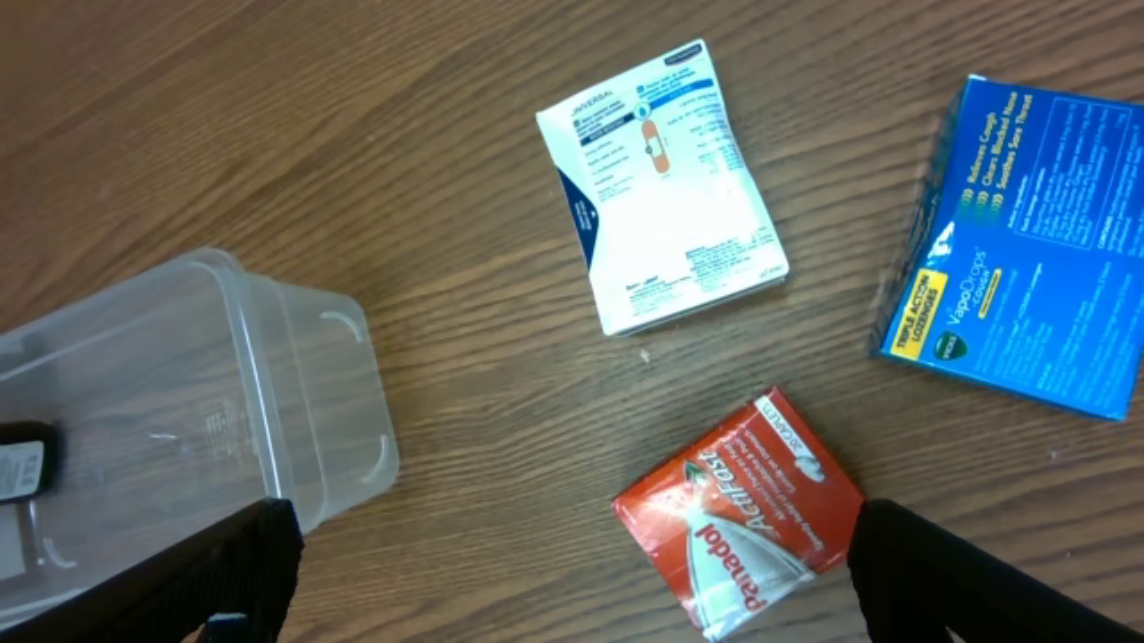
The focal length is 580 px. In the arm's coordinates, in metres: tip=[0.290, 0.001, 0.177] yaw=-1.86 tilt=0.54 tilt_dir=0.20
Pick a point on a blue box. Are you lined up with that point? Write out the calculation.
Blue box: pixel (1014, 304)
Where the gripper would land: (677, 409)
Error right in the picture ≈ 0.125 m
Error up in the picture ≈ 0.046 m
Picture right, in the arm's axes = (cos(yaw), sin(yaw)) = (cos(-1.86), sin(-1.86)) = (-0.285, -0.958)
Picture up, in the arm's axes = (-sin(yaw), cos(yaw)) = (0.958, -0.285)
Move = error right × picture right + error up × picture up = 0.125 × (-0.285, -0.958) + 0.046 × (0.958, -0.285) = (0.008, -0.133) m
Target = tip + move = (0.290, 0.001) + (0.008, -0.133) = (0.298, -0.132) m
Length of the move = √(0.008² + (-0.133)²) = 0.133 m
Lined up (within 0.02 m)? 0.133 ≥ 0.02, so no
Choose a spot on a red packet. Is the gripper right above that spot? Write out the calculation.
Red packet: pixel (740, 515)
Where the gripper would land: (677, 409)
Error right in the picture ≈ 0.028 m
Error up in the picture ≈ -0.039 m
Picture right, in the arm's axes = (cos(yaw), sin(yaw)) = (cos(-1.86), sin(-1.86)) = (-0.285, -0.958)
Picture up, in the arm's axes = (-sin(yaw), cos(yaw)) = (0.958, -0.285)
Move = error right × picture right + error up × picture up = 0.028 × (-0.285, -0.958) + (-0.039) × (0.958, -0.285) = (-0.045, -0.016) m
Target = tip + move = (0.290, 0.001) + (-0.045, -0.016) = (0.245, -0.015) m
Length of the move = √((-0.045)² + (-0.016)²) = 0.048 m
Lined up (within 0.02 m)? 0.048 ≥ 0.02, so no
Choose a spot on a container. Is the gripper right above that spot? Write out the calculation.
Container: pixel (201, 377)
Where the gripper would land: (677, 409)
Error right in the picture ≈ -0.296 m
Error up in the picture ≈ 0.008 m
Picture right, in the arm's axes = (cos(yaw), sin(yaw)) = (cos(-1.86), sin(-1.86)) = (-0.285, -0.958)
Picture up, in the arm's axes = (-sin(yaw), cos(yaw)) = (0.958, -0.285)
Move = error right × picture right + error up × picture up = -0.296 × (-0.285, -0.958) + 0.008 × (0.958, -0.285) = (0.092, 0.281) m
Target = tip + move = (0.290, 0.001) + (0.092, 0.281) = (0.382, 0.282) m
Length of the move = √(0.092² + 0.281²) = 0.296 m
Lined up (within 0.02 m)? 0.296 ≥ 0.02, so no
